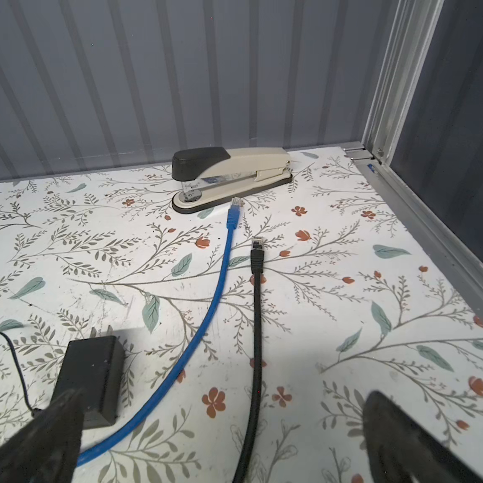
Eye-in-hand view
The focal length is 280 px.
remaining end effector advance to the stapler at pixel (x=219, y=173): 26 cm
